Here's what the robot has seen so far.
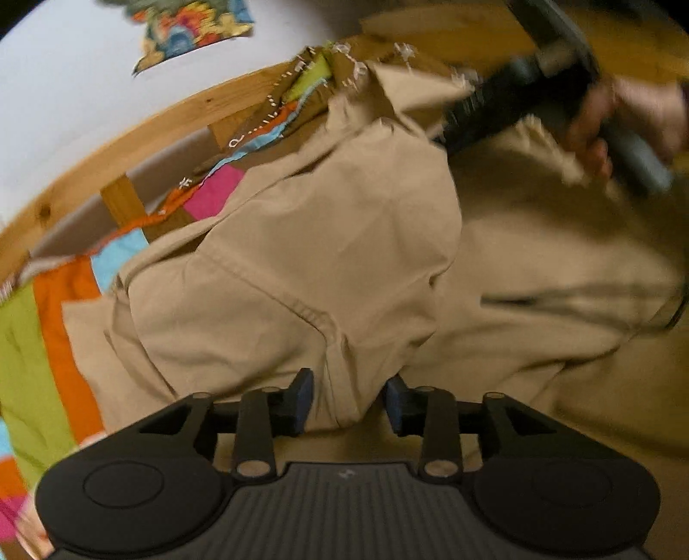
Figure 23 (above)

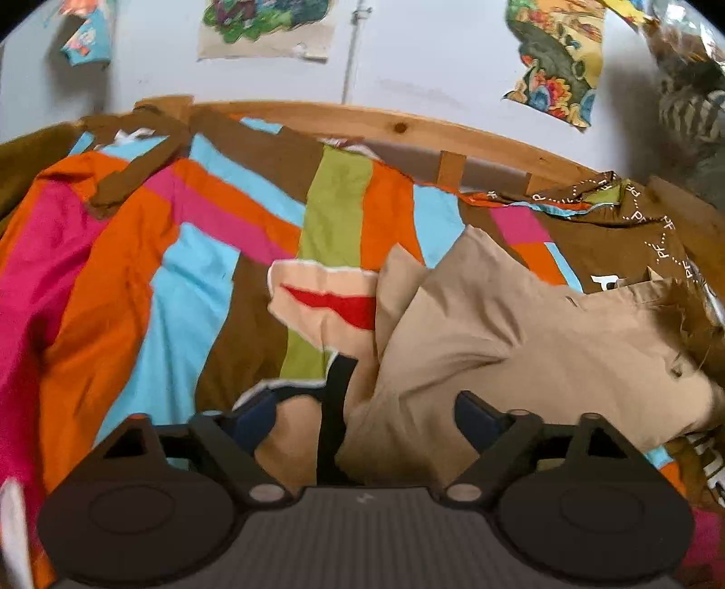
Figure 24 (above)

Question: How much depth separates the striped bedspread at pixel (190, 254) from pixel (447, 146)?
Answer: 29.2 cm, approximately.

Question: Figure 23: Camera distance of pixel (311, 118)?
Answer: It's about 37.9 cm away.

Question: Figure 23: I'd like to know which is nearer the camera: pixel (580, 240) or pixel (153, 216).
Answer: Pixel (580, 240).

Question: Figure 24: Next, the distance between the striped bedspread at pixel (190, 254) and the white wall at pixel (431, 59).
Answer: Close to 55.9 cm.

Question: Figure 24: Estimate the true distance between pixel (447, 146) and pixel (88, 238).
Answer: Looks like 54.4 cm.

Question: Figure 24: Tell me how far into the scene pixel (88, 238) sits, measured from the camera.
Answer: Approximately 18.9 cm.

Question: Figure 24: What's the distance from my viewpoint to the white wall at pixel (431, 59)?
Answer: Roughly 48.7 cm from the viewpoint.

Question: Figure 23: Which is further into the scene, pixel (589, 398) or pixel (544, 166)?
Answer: The more distant is pixel (544, 166).

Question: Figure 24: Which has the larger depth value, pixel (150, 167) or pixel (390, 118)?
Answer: Pixel (390, 118) lies farther out.

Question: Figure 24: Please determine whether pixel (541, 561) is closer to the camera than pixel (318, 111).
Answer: Yes

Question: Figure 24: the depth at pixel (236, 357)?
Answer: That's 20.8 cm.

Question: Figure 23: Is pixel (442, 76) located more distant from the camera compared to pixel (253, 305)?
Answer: Yes

